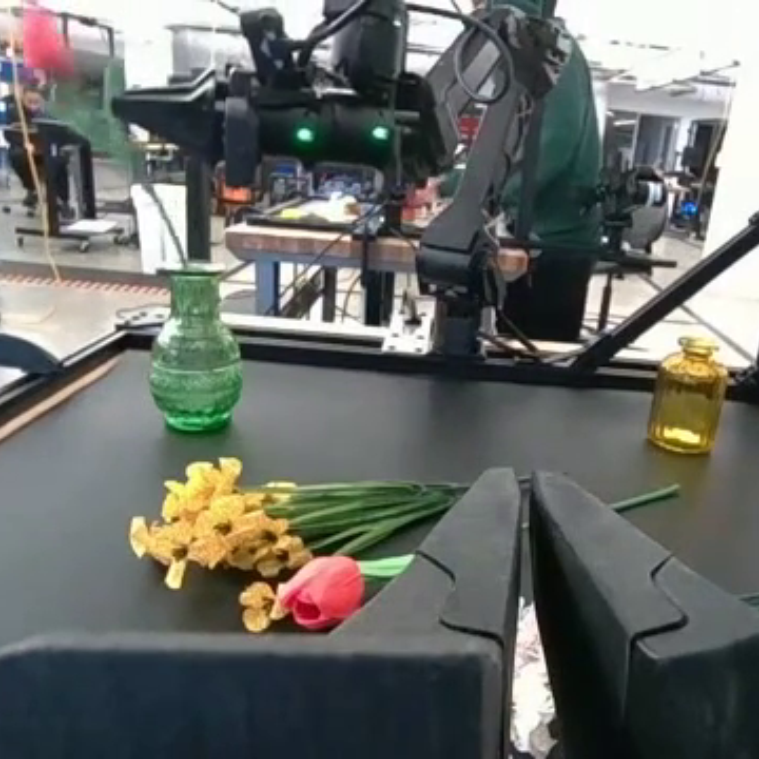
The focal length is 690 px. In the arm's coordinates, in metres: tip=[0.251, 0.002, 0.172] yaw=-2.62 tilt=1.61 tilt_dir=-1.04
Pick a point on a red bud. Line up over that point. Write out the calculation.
Red bud: pixel (323, 591)
Where the gripper would land: below the image
Gap right in the image ≈ -0.072 m
Gap up in the image ≈ 0.198 m
Image right, in the arm's axes = (cos(yaw), sin(yaw)) = (cos(-2.62), sin(-2.62)) = (-0.867, -0.498)
Image up, in the arm's axes = (-sin(yaw), cos(yaw)) = (0.498, -0.867)
Move = gap right · image right + gap up · image up = -0.072 · (-0.867, -0.498) + 0.198 · (0.498, -0.867) = (0.161, -0.136) m
New position = tip + move = (0.251, 0.002) + (0.161, -0.136) = (0.412, -0.134) m
Distance to move = √(0.161² + (-0.136)²) = 0.211 m
Already lined up (within 0.02 m)? 0.211 ≥ 0.02, so no
